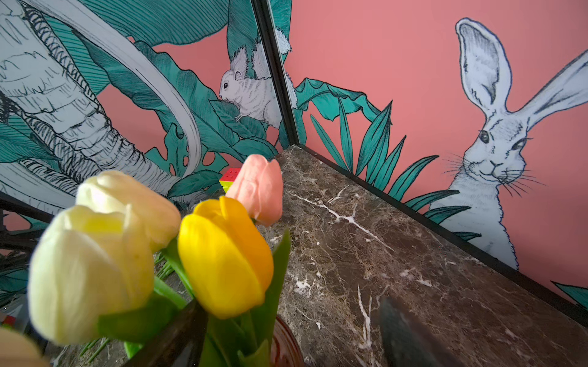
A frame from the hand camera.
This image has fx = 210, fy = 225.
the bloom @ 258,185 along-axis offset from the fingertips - 42mm
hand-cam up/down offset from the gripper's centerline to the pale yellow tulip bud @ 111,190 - up: 48mm
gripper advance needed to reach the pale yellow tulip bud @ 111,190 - 16mm
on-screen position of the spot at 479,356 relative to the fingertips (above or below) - below
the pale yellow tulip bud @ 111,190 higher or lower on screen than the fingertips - higher
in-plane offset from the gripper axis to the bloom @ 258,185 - left: 20mm / up: 37mm
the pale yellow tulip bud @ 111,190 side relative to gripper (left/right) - left
